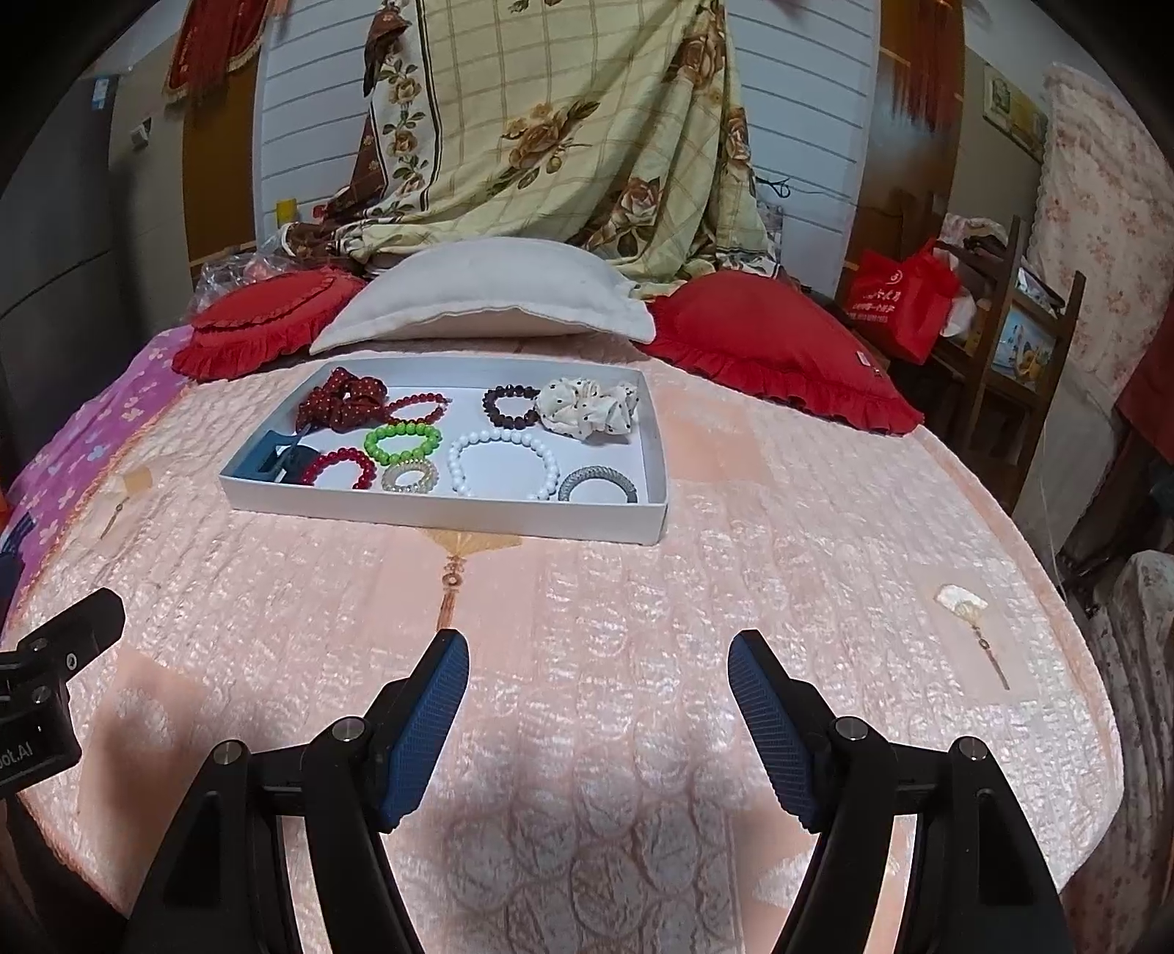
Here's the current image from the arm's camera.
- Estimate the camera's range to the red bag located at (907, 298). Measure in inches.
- ~32.1 inches
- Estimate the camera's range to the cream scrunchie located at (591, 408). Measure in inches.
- ~13.6 inches
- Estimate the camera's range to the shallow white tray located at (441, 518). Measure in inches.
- ~10.9 inches
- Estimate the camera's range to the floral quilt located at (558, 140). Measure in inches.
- ~29.1 inches
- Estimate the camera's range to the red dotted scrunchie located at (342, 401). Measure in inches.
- ~14.1 inches
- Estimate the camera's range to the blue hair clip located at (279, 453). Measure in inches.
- ~12.1 inches
